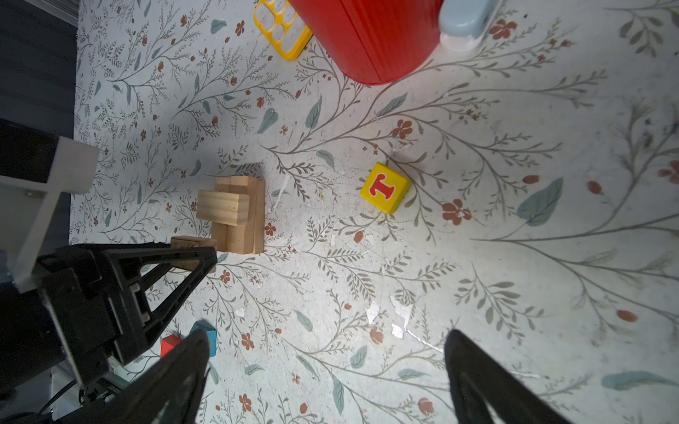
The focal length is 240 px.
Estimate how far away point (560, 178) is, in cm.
15.3
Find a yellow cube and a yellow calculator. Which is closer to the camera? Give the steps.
Yellow cube: at (385, 187), depth ≈ 18.5 cm
Yellow calculator: at (279, 22), depth ≈ 25.2 cm
Depths: 18.5 < 25.2
Closer to the camera: yellow cube
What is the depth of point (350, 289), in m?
0.216
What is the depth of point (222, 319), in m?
0.289
